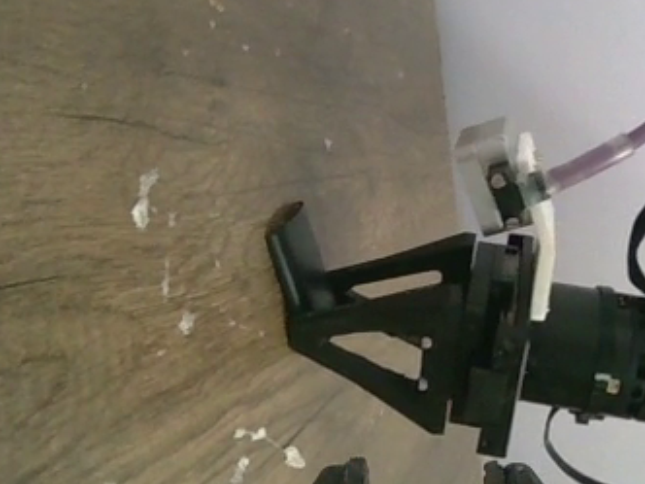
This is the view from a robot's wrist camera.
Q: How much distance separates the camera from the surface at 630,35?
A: Around 68.3 cm
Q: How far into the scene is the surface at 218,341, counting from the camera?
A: Around 29.2 cm
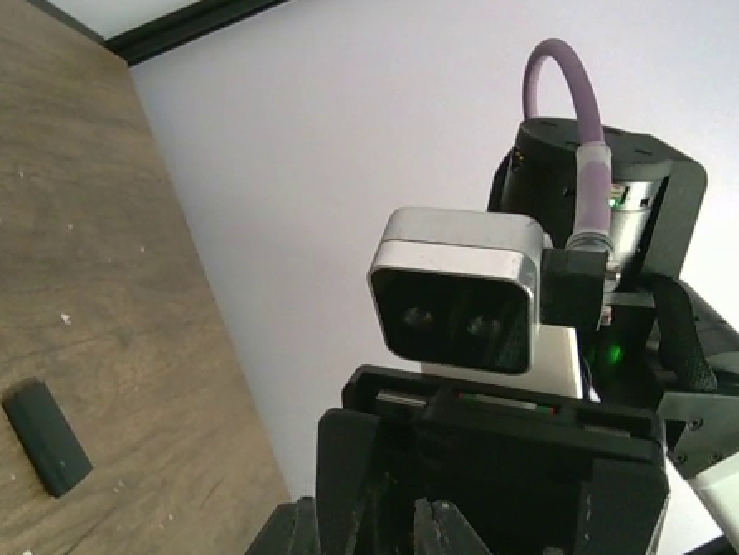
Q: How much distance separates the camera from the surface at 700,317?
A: Around 28.4 cm
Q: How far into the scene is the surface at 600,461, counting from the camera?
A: Around 17.4 cm
